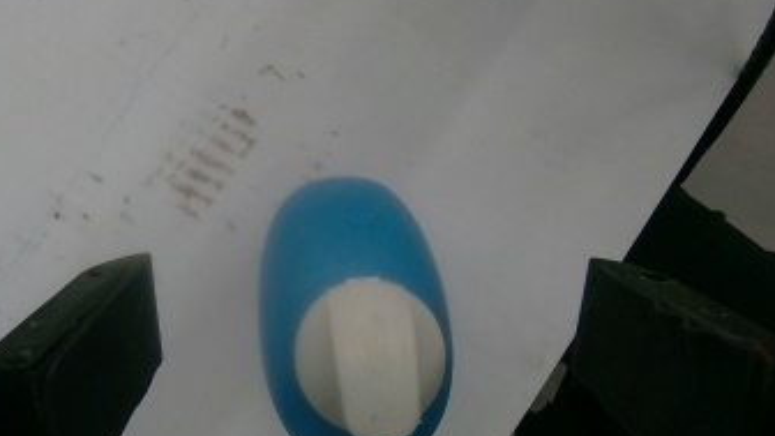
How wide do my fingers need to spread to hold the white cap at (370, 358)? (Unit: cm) 3.2 cm
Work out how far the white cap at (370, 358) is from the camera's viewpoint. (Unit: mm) 99 mm
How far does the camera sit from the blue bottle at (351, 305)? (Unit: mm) 106 mm
